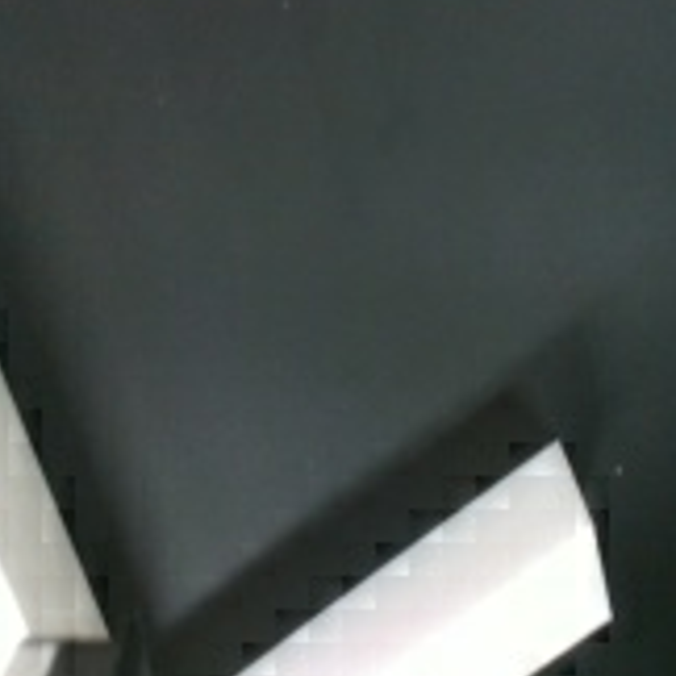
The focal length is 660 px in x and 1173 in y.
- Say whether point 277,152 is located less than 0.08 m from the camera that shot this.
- No
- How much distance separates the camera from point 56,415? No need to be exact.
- Approx. 0.21 m
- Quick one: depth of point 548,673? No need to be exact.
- Approx. 0.23 m
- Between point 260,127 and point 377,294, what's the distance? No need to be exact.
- Approx. 0.04 m
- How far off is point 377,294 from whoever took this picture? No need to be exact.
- Approx. 0.20 m
